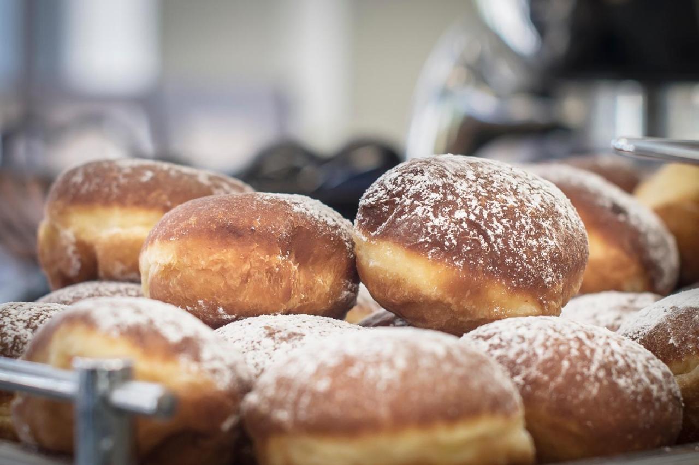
Q: Is the donut at [467, 243] more than 4 cm wide, edge to edge? True or false?
A: True.
Q: How far away from the viewer does the donut at [467, 243] sit? Roughly is fine.
A: 42 cm.
